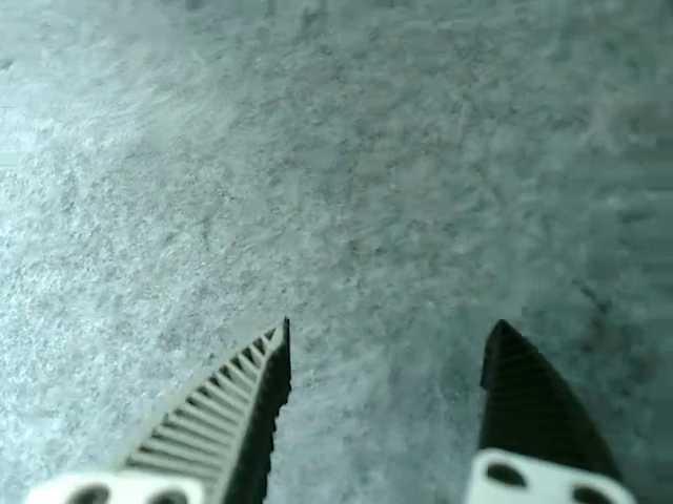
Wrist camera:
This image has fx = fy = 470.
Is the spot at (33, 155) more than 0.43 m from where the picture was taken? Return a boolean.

false

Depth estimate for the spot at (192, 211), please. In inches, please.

8.2 in

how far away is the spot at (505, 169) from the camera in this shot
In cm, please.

16.2 cm

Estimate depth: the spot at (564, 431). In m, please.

0.084 m

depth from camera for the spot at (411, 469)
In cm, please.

14.4 cm

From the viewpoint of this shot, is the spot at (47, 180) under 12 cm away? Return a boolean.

false

